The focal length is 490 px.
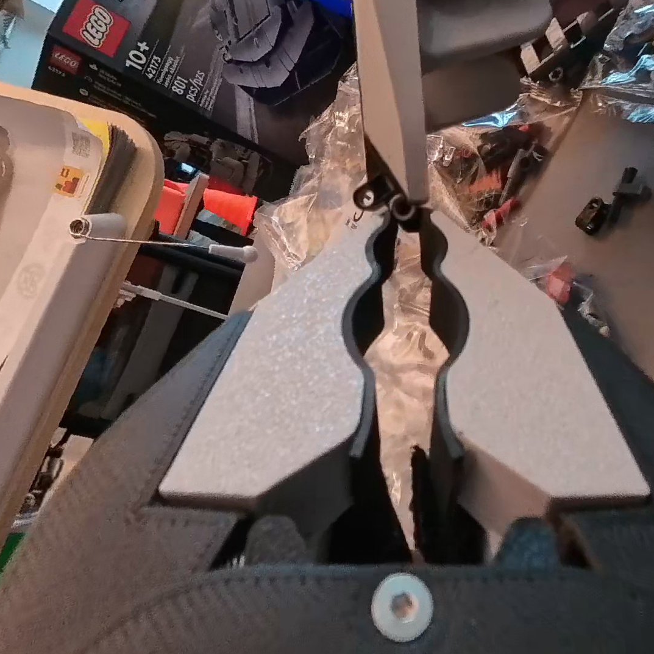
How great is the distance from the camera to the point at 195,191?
171.5 cm

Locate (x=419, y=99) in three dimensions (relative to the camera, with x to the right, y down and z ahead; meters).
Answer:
(0.025, -0.062, 0.122)

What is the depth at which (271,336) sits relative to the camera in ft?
0.30

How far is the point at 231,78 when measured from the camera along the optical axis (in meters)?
0.48

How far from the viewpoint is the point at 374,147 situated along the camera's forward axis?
5.25 inches

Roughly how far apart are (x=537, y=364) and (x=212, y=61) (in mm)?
498

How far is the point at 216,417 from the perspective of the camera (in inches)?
3.13

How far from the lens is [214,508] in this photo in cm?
6.9

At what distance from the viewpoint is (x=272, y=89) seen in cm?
50.1

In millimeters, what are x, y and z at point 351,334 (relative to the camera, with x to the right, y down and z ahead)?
(5, 0, 91)

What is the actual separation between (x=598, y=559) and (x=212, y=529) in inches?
1.80

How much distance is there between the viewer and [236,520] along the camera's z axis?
0.07 meters

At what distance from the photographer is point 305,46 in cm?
51.4

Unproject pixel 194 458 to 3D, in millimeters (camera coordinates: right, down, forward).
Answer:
(-17, 17, 75)

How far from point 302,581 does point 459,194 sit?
0.25 metres
